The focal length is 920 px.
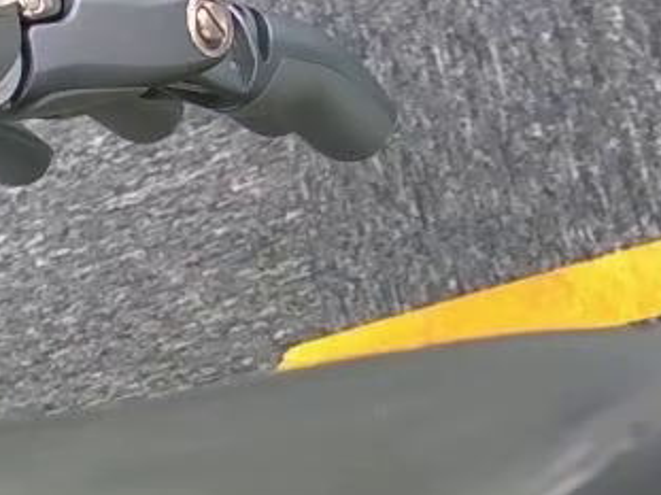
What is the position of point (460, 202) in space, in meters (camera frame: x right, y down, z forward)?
(0.063, -0.022, 0.503)

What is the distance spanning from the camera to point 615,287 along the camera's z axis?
475mm

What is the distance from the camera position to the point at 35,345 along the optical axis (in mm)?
594

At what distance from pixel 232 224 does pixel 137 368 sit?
0.111m

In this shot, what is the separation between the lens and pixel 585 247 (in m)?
0.481

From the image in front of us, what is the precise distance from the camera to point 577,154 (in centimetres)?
48.5

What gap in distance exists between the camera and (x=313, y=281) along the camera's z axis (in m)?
0.529

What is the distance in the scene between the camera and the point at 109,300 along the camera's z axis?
0.576 meters

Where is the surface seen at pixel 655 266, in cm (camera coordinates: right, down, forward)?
(14.7, 1.1, 47.0)

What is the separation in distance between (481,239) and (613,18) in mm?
118

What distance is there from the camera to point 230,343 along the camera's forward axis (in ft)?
1.787

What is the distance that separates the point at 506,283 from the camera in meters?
0.493

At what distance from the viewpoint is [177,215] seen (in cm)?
56.0

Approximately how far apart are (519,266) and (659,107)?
95 millimetres

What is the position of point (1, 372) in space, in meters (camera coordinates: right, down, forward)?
(-0.228, 0.086, 0.604)
